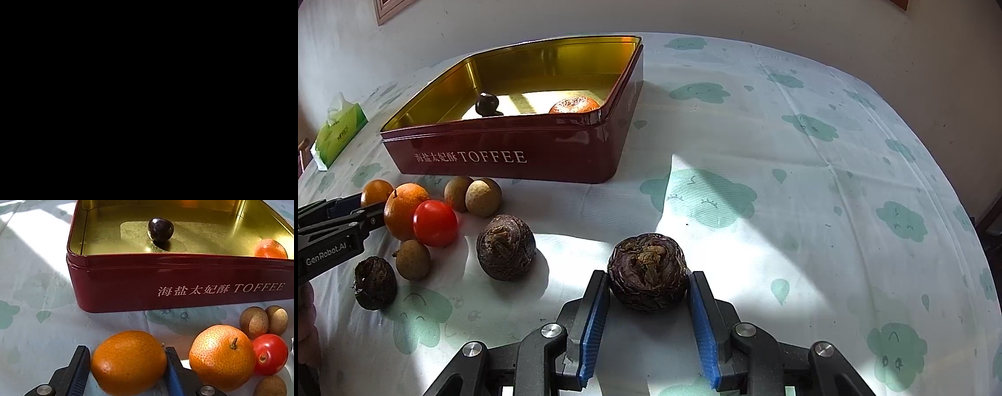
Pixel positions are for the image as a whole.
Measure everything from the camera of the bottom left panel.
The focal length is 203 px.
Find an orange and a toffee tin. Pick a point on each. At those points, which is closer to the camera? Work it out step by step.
Orange: pixel (129, 363), depth ≈ 9.3 cm
Toffee tin: pixel (190, 286), depth ≈ 13.5 cm
Depths: 9.3 < 13.5
Closer: orange
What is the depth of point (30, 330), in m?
0.138
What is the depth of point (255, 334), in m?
0.122
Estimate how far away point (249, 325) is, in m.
0.125
